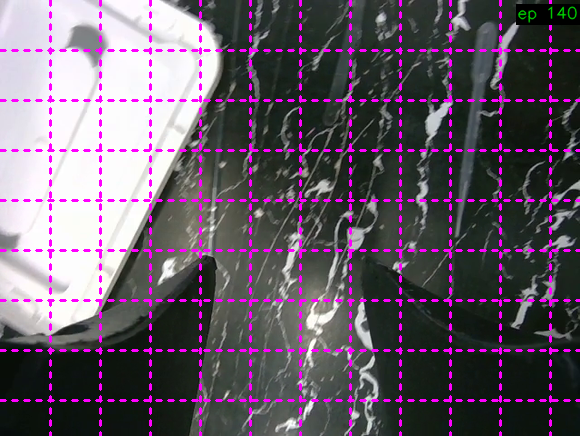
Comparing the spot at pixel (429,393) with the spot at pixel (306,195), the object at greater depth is the spot at pixel (306,195).
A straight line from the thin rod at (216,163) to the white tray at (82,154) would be 4.4 inches long.
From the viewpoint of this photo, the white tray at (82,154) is 11.5 inches away.
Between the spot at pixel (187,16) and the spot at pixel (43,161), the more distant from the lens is the spot at pixel (43,161).
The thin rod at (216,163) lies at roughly 11.3 inches from the camera.
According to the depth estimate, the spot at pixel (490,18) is 10.1 inches from the camera.
